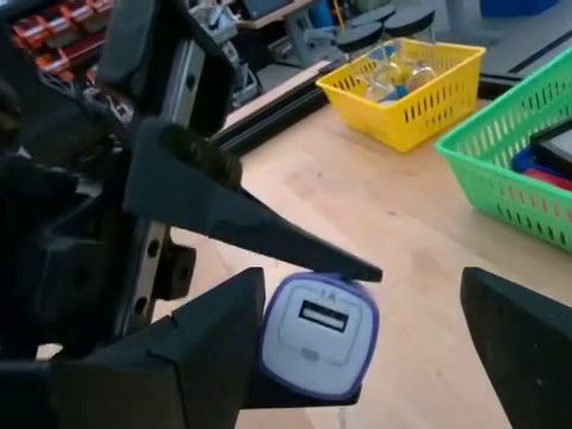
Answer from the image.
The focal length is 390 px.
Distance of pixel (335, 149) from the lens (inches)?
16.5 inches
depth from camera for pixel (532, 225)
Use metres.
0.216 metres
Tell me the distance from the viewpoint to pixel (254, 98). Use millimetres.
2021 millimetres
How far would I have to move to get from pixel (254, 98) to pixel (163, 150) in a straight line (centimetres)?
199.4 centimetres
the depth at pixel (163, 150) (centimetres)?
11.6 centimetres
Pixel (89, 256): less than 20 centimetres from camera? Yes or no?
yes
